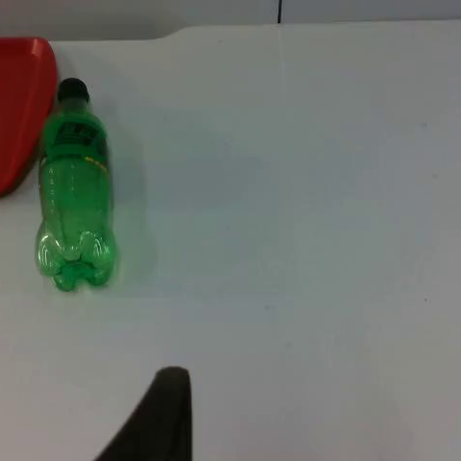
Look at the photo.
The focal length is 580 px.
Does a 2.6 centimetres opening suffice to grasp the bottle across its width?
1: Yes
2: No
2: No
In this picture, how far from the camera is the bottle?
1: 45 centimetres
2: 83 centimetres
1: 45 centimetres
